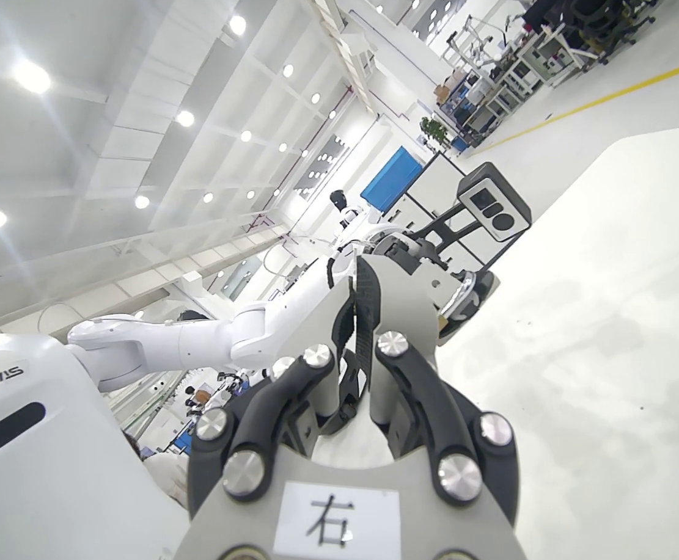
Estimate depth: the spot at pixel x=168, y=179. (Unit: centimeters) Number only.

422.8

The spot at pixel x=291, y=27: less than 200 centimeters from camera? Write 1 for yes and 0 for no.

0

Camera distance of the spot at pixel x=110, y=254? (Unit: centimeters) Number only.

428.4

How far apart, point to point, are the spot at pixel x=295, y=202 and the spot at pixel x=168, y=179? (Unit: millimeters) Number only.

2852

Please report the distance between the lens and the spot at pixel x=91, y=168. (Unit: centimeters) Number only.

318.9

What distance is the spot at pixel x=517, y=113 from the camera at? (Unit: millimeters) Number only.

5425

